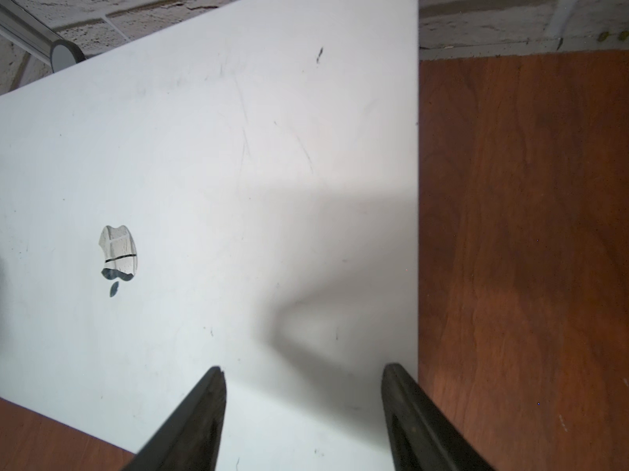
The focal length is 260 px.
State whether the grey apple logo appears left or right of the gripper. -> left
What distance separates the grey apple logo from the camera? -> 0.150 m
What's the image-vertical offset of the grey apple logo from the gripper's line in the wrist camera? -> up by 0.017 m
